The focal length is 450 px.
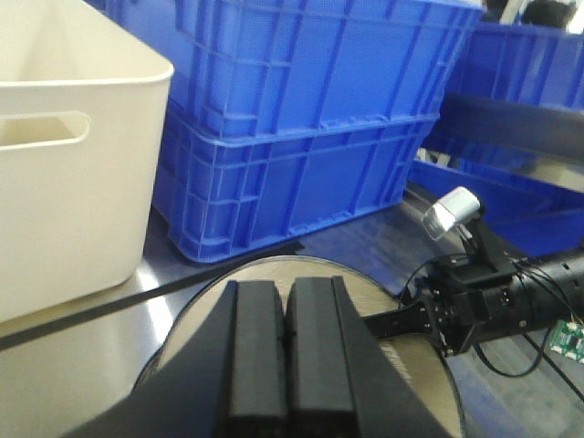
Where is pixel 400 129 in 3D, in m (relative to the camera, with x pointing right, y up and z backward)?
(0.166, 0.099, -0.635)

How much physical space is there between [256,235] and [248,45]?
23.9 centimetres

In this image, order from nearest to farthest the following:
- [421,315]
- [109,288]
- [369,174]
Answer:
[421,315], [109,288], [369,174]

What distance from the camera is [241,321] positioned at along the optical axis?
94mm

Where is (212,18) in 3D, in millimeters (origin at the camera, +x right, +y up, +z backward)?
(-61, 159, -397)

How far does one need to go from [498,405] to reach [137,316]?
36.0 cm

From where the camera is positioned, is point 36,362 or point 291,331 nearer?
point 291,331

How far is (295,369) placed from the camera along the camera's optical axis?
8.0 cm

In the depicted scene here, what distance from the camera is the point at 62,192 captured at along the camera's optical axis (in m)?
0.361

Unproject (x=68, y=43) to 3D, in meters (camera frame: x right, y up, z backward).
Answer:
(-0.255, 0.187, -0.543)

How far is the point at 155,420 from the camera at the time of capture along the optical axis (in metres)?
0.064

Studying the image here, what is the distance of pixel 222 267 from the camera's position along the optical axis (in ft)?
1.724

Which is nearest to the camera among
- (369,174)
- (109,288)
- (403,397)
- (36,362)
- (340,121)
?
(403,397)

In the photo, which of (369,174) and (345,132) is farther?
(369,174)

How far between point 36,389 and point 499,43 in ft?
2.675

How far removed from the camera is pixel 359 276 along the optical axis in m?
0.374

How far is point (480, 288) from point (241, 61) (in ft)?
0.893

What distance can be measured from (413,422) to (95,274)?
421mm

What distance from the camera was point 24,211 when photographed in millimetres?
349

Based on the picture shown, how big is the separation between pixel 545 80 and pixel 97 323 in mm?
756

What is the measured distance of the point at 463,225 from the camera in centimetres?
36.3

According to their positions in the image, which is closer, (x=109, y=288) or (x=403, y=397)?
(x=403, y=397)

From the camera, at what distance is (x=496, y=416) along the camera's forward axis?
0.421 meters
